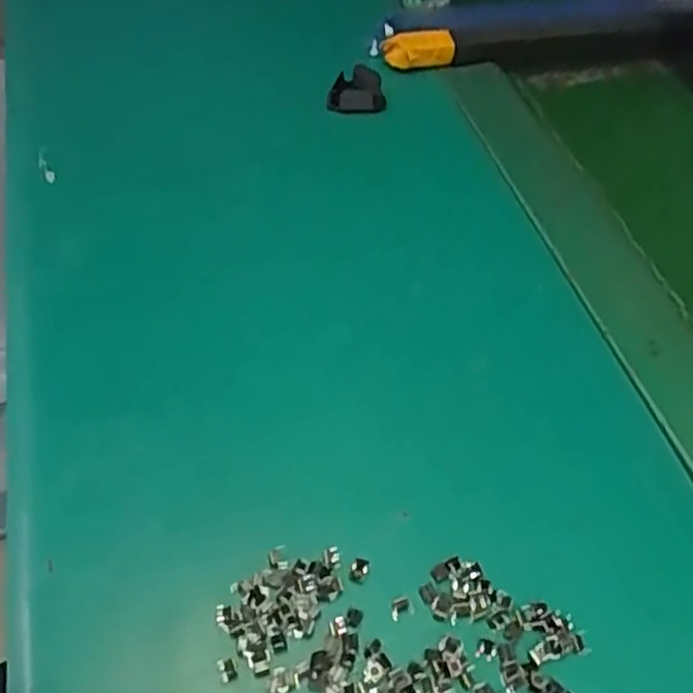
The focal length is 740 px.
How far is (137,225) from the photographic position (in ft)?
2.21

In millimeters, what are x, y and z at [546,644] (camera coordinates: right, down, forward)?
(79, 117, 291)

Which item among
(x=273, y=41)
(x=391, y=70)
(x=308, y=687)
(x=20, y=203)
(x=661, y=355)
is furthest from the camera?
(x=273, y=41)

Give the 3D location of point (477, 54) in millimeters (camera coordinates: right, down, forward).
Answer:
(99, -220, 556)

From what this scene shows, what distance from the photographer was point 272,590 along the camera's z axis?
297mm

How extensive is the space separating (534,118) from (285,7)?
0.35 m

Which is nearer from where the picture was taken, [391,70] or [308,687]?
[308,687]

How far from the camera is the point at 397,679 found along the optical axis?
10.96 inches

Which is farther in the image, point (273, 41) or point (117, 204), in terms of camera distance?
point (273, 41)

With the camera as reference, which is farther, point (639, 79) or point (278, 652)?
point (639, 79)

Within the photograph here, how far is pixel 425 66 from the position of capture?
549mm

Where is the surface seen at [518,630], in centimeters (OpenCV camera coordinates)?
(6.9, 11.3, 29.5)

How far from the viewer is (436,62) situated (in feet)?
1.81

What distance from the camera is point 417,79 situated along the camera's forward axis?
54.3 centimetres

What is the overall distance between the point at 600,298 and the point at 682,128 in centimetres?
20.0

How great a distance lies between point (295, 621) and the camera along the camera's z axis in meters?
0.29

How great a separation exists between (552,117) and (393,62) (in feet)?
0.40

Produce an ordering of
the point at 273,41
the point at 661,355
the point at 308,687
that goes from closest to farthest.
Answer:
the point at 308,687
the point at 661,355
the point at 273,41

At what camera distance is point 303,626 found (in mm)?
291

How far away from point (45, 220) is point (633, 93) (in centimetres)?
48.7

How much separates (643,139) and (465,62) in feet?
0.47

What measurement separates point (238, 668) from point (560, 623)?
12.7cm

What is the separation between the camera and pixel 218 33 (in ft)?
2.58
